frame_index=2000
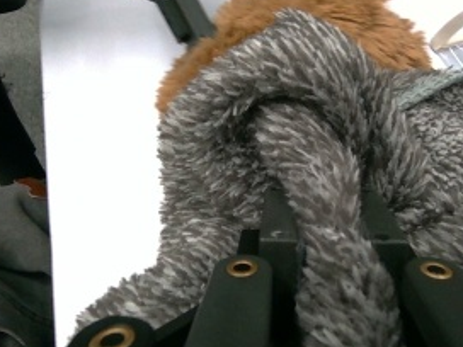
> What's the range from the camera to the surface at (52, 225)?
The camera sees the surface at (52, 225) at a depth of 24.0 centimeters.
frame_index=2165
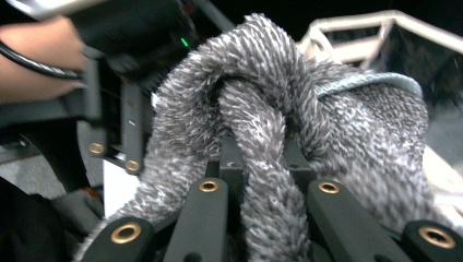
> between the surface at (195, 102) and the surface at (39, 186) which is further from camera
In this photo, of the surface at (195, 102) and the surface at (39, 186), the more distant one is the surface at (39, 186).
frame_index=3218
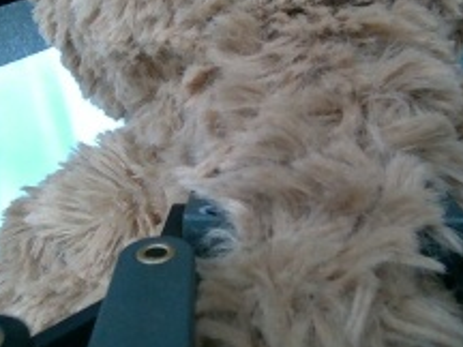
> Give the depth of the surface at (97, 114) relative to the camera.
The depth of the surface at (97, 114) is 48.1 centimeters.
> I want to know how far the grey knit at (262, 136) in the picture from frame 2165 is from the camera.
From the lens, the grey knit at (262, 136) in the picture from frame 2165 is about 8.0 centimeters away.
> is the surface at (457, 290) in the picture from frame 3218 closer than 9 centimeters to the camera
Yes
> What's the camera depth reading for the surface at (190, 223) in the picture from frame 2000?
Relative to the camera, the surface at (190, 223) in the picture from frame 2000 sits at a depth of 9.9 centimeters.
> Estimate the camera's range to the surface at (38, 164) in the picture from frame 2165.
In camera coordinates, the surface at (38, 164) in the picture from frame 2165 has a depth of 117.9 centimeters.
